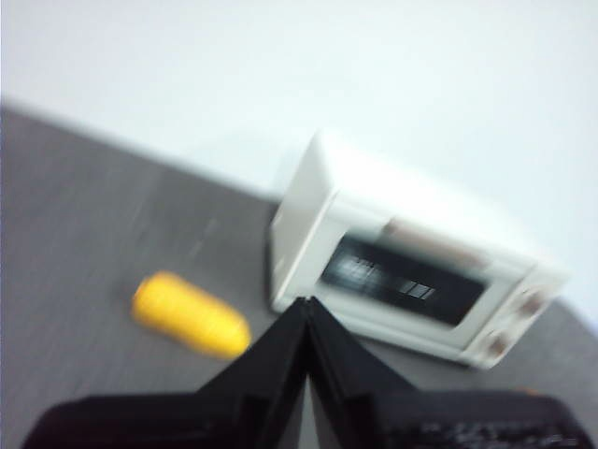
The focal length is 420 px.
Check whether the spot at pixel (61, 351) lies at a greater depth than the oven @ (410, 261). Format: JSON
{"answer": false}

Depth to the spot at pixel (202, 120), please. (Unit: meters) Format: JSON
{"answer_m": 0.790}

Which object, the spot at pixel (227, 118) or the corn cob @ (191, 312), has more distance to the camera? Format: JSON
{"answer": "spot at pixel (227, 118)"}

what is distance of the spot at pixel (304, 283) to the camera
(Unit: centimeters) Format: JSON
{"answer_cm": 54.0}

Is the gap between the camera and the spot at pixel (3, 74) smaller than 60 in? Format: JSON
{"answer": true}

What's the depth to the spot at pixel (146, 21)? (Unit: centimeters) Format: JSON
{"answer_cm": 69.5}

